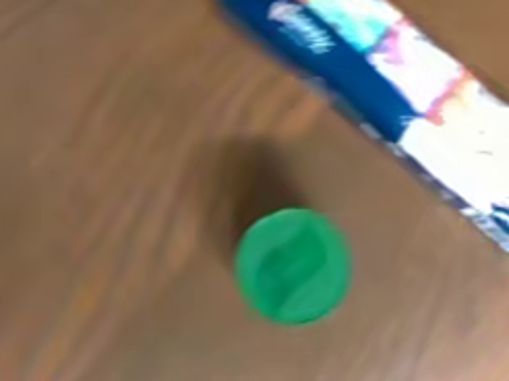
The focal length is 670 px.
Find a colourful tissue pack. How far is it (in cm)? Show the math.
Position in the image: (400, 81)
Edges: (364, 130), (435, 44)
Size in the image = √((435 − 364)² + (130 − 44)²) = 112 px
Real size ≈ 7.3 cm
Distance = focal length × real size / size in the image = 670 × 7.3 / 112 = 43.7 cm
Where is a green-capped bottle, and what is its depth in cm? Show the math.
Position in the image: (290, 266)
Edges: (234, 267), (352, 267)
Size in the image = 352 − 234 = 118 px
Real size ≈ 6.7 cm
Distance = focal length × real size / size in the image = 670 × 6.7 / 118 = 38.0 cm
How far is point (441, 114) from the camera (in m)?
0.432
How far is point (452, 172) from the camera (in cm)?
42.9
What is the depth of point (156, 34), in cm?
48.7
